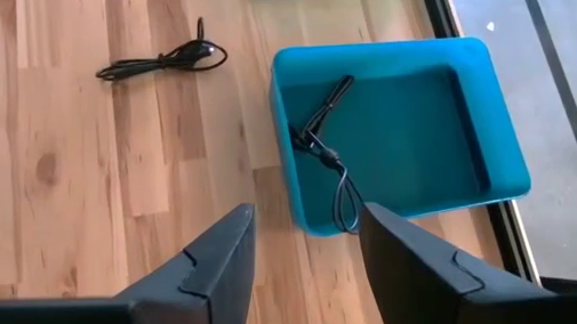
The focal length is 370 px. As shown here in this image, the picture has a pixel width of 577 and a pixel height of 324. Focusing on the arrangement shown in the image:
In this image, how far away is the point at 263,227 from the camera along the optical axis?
0.389 meters

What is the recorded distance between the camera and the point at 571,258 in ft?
5.067

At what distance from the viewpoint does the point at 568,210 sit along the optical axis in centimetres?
159.4

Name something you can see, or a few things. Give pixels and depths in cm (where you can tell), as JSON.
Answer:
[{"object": "thin black cable", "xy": [322, 147]}, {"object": "blue bin", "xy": [499, 119], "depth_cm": 42.2}]

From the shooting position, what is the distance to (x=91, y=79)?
379mm

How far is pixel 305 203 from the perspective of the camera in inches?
15.93

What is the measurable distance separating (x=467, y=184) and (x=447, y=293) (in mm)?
437

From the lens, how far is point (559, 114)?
5.565 ft

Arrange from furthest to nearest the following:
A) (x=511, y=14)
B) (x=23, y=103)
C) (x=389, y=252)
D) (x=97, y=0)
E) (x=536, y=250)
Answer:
1. (x=511, y=14)
2. (x=536, y=250)
3. (x=97, y=0)
4. (x=23, y=103)
5. (x=389, y=252)

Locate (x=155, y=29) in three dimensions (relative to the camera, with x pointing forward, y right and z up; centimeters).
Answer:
(40.9, -15.0, 15.0)

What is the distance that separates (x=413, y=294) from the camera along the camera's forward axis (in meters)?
0.075

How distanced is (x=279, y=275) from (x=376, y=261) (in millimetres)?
306

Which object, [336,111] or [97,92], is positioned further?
[336,111]

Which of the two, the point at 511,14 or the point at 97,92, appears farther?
the point at 511,14

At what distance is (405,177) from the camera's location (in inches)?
17.29

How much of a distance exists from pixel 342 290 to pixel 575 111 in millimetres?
1877

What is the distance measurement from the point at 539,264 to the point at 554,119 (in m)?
0.660

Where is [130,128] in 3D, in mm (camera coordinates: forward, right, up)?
(378, -164, 35)
